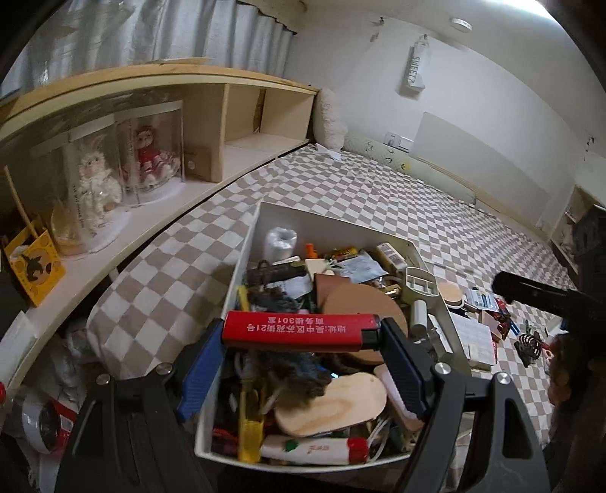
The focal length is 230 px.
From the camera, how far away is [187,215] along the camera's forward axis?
43.4 cm

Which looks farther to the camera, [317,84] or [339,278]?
[317,84]

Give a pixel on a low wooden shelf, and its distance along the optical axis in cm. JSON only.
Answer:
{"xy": [203, 117], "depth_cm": 42.0}

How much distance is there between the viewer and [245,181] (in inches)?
23.52

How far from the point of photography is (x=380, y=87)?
3.312 feet

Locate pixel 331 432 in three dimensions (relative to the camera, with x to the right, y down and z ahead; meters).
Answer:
(0.024, 0.132, 0.142)

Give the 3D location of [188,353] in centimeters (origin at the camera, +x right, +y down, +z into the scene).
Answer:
(-4.3, 3.6, 7.7)

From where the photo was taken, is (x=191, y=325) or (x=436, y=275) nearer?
(x=191, y=325)

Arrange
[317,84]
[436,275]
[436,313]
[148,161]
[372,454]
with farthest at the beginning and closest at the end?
[317,84] > [436,275] > [148,161] > [436,313] > [372,454]

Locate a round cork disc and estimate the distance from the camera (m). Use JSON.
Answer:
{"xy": [363, 303], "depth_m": 0.235}

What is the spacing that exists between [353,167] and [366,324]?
0.970 m

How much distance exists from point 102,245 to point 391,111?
1.432 metres

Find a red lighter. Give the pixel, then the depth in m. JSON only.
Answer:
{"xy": [299, 330], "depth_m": 0.099}

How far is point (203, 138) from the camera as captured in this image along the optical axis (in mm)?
452

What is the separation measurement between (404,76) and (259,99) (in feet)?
2.700

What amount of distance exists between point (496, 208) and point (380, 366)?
5.222ft

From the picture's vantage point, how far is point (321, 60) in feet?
3.330

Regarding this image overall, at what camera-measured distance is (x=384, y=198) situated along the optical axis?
0.786 meters

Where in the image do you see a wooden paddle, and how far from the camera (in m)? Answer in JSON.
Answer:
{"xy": [330, 404], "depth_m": 0.150}

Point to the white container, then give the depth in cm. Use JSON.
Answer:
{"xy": [333, 223], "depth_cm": 34.6}

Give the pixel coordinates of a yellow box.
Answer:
[34,262]

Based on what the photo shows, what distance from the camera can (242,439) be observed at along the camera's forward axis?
13.2cm

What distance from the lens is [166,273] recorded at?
1.036 ft
